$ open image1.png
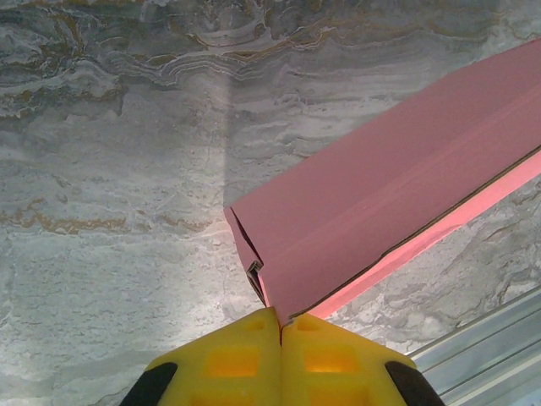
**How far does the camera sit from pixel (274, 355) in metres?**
0.065m

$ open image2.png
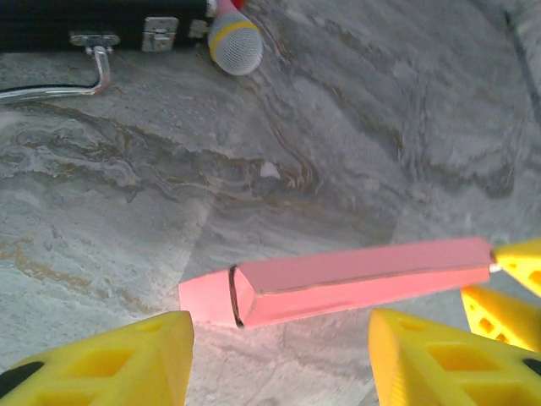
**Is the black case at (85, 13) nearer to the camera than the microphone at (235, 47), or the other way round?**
The black case

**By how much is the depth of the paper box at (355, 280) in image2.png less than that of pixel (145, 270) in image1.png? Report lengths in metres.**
0.053m

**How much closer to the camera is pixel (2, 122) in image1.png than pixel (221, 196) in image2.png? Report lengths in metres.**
0.112m

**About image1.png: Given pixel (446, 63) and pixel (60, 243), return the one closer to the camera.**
Pixel (60, 243)

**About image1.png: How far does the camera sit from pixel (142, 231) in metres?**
0.217m

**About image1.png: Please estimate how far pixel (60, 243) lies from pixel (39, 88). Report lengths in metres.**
0.094m

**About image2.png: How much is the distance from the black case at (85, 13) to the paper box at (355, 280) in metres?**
0.260m

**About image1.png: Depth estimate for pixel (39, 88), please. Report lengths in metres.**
0.194m

